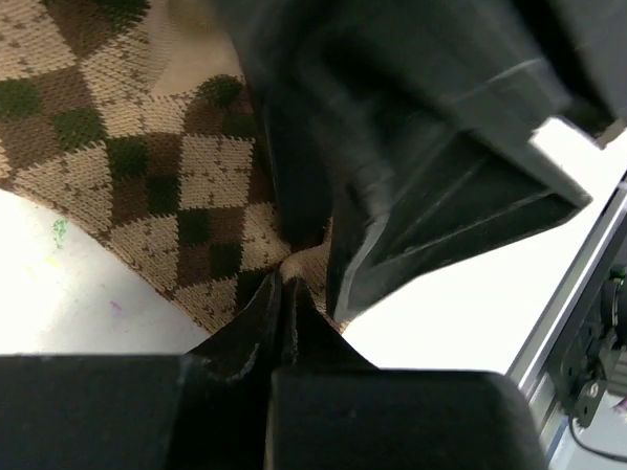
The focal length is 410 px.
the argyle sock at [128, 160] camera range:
5 inches.
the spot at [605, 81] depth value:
3 inches.
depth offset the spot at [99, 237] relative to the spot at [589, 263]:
-8 inches.
